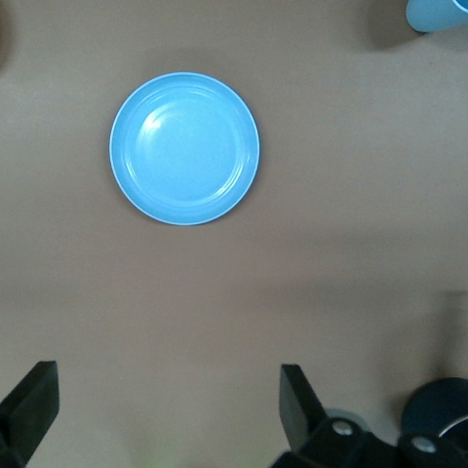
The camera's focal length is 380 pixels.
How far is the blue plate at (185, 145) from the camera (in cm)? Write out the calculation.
True size: about 19.9 cm
Edge pixels: (184, 72), (184, 224)
Size in the image = 224 - 72 = 152 px
Depth = focal length * true size / size in the image = 380 * 19.9 / 152 = 49.7 cm
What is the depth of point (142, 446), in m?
0.624
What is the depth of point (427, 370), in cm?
58.7
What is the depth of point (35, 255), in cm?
55.7
